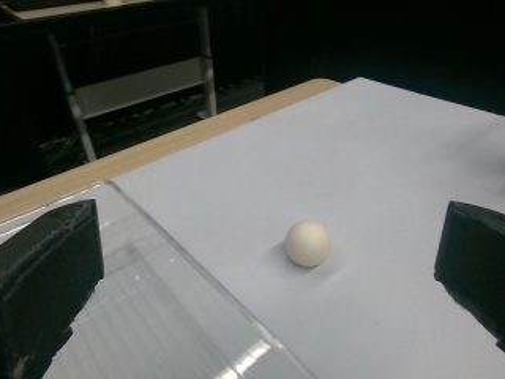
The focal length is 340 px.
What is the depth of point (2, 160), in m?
1.294
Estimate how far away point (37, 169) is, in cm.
134.7
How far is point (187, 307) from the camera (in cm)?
27.4
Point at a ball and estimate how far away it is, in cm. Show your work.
Position in the image: (308, 243)
Endpoints: (283, 244), (332, 244)
Span in pixels = 332 − 283 = 49 px
Real span ≈ 4.1 cm
Depth = focal length × real span / span in pixels = 340 × 4.1 / 49 = 28.4 cm
